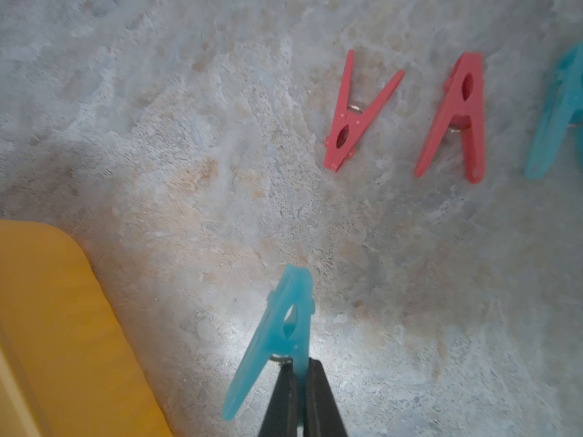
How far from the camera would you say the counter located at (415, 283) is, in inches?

5 inches.

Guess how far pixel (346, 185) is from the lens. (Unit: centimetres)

14 centimetres.

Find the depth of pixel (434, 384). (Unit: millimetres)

130 millimetres.

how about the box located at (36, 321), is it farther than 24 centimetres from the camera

No.

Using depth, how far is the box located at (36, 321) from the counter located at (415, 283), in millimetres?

193 millimetres.

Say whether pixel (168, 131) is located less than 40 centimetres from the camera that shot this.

Yes.

